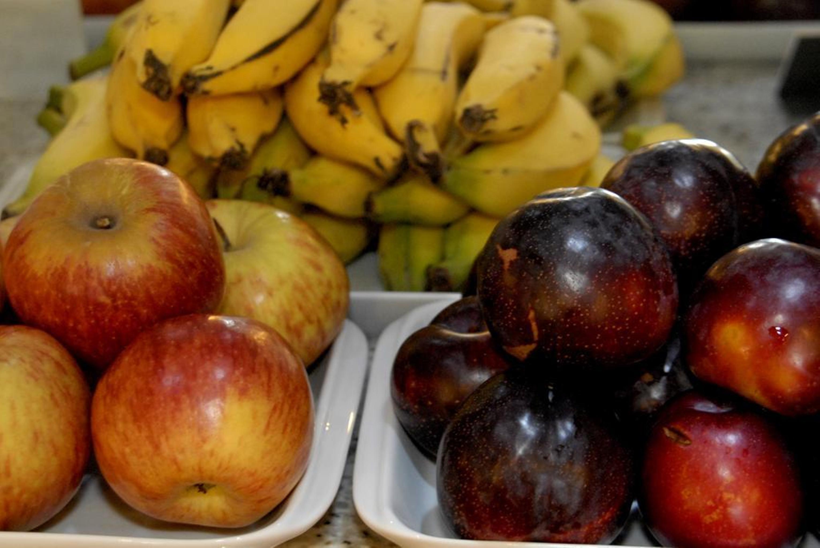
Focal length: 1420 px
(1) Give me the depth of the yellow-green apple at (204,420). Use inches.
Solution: approximately 18.7 in
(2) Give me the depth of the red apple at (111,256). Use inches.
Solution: approximately 19.5 in
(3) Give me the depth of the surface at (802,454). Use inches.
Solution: approximately 18.8 in
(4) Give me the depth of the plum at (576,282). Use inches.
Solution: approximately 18.2 in
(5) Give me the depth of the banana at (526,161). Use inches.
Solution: approximately 25.2 in
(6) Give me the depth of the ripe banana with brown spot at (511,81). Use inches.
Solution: approximately 24.8 in
